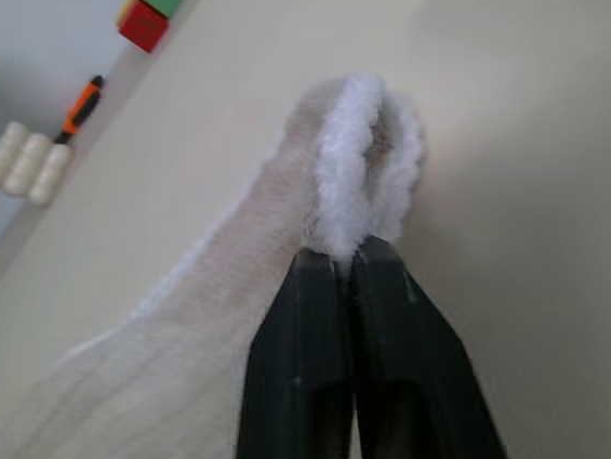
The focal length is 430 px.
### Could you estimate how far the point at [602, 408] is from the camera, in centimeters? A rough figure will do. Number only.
8

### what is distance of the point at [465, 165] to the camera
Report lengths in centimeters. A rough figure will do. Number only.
11

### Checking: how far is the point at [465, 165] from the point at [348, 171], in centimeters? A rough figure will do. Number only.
4

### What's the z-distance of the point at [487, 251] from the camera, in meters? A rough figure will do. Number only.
0.10

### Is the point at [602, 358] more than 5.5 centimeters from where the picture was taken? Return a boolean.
true

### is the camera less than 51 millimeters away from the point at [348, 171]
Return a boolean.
false

